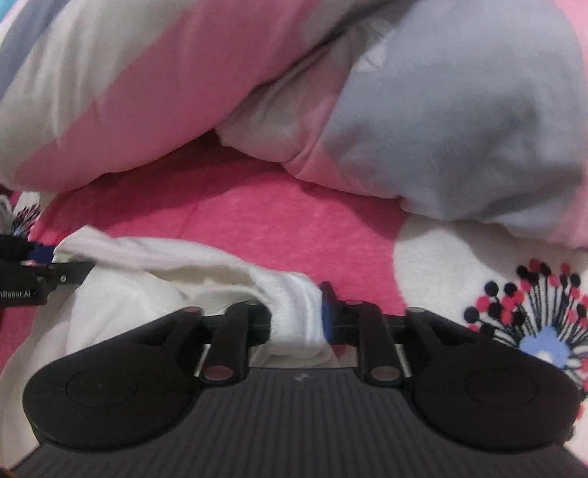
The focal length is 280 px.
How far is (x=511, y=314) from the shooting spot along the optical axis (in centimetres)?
10.5

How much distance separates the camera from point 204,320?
90mm

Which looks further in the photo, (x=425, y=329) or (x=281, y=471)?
(x=425, y=329)

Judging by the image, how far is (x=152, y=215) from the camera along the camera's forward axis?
7.45 inches

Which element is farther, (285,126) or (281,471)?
(285,126)

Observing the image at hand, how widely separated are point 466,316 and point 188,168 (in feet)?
0.678

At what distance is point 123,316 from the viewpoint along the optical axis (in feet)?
0.446

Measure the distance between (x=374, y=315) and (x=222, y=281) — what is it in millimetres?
74

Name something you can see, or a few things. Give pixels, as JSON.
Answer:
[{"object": "bedspread", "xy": [468, 264]}]

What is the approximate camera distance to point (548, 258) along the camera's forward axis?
11.3 centimetres

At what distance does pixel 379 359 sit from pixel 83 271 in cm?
18.2

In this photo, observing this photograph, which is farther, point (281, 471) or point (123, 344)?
point (123, 344)

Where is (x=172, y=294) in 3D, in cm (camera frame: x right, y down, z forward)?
(-6.3, 2.8, 13.7)

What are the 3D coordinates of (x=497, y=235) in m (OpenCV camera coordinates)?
(0.113, -0.002, 0.129)

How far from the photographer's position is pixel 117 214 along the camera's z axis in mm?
200

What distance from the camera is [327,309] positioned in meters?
0.107

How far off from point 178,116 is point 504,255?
0.655 feet

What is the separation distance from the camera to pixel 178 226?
178 millimetres
